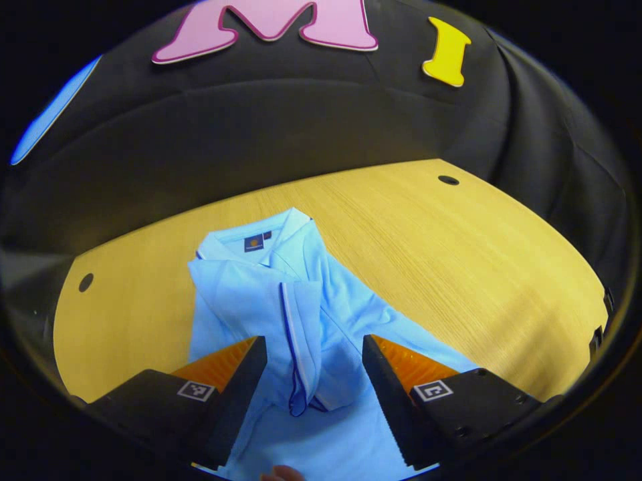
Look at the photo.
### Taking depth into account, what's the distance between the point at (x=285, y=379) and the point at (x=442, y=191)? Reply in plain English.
The distance is about 45.6 cm.

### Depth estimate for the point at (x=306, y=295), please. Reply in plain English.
21.2 cm or so.

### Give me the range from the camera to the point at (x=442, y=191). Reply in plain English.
It's roughly 39.3 cm from the lens.

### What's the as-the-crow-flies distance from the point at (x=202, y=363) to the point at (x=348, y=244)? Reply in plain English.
Around 23.3 cm, point to point.

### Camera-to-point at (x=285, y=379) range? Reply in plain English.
It's 13.7 cm away.

